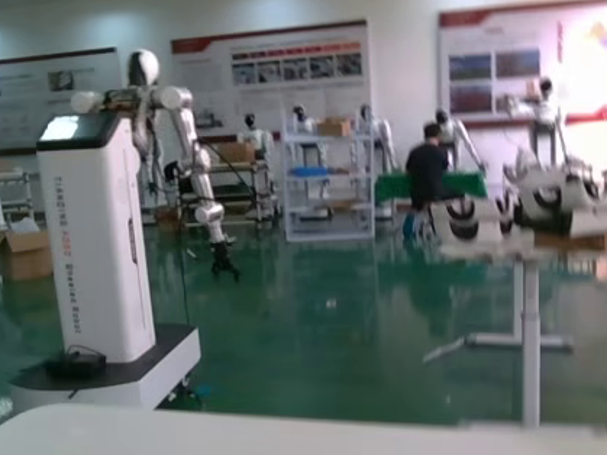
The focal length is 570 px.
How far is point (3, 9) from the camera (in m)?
6.74
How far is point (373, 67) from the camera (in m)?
6.60
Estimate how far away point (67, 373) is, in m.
2.07
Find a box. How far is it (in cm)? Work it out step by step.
Location: (22, 252)
Edges: (18, 234), (18, 280)
Span in pixels = 280 - 234 = 46 px
Actual span: about 40.9 cm
Distance from the camera = focal length * actual span / span in pixels = 570 * 40.9 / 46 = 506.8 cm
